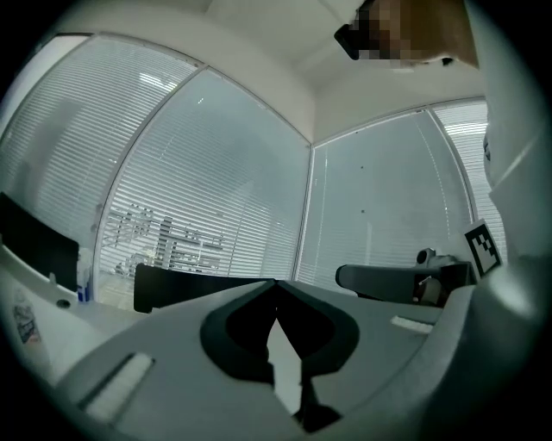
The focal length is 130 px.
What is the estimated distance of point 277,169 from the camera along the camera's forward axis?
0.916m

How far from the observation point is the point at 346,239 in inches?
31.16

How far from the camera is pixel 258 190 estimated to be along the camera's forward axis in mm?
806

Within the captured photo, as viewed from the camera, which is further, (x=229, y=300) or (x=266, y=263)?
(x=266, y=263)

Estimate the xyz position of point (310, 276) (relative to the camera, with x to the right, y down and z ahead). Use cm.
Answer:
(25.2, 43.8, 91.3)

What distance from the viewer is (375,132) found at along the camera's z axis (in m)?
0.758

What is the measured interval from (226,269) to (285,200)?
0.610 metres

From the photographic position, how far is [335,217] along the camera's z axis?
888mm

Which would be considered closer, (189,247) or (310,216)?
(189,247)

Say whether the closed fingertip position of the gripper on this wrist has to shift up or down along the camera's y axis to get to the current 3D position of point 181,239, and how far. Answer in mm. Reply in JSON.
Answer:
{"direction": "down", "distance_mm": 43}

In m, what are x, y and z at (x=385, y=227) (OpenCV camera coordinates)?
(0.632, 0.052, 0.620)

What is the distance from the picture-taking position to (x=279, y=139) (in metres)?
0.941

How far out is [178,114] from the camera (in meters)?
0.477

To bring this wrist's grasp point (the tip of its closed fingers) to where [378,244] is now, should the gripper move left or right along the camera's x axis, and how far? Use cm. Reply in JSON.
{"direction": "right", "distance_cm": 57.9}

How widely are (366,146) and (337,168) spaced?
284mm

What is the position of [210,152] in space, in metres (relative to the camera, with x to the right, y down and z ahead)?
(-0.353, -0.357, 0.613)

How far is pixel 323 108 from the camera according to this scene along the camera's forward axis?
1.265 meters

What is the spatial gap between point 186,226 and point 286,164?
0.821 metres

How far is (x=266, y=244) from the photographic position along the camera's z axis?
836 mm

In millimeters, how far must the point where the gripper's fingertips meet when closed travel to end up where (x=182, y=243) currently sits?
604

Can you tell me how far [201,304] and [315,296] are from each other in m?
0.072

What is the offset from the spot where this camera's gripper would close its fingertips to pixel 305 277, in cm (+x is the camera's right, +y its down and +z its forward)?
(21.7, 40.0, 82.4)

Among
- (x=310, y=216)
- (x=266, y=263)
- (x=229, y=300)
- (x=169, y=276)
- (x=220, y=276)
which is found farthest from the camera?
(x=310, y=216)

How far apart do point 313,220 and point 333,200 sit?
0.221 meters

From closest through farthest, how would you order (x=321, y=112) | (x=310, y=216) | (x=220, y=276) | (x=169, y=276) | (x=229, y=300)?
(x=229, y=300), (x=169, y=276), (x=220, y=276), (x=310, y=216), (x=321, y=112)

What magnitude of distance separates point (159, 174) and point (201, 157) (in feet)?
0.740

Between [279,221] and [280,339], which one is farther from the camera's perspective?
[279,221]
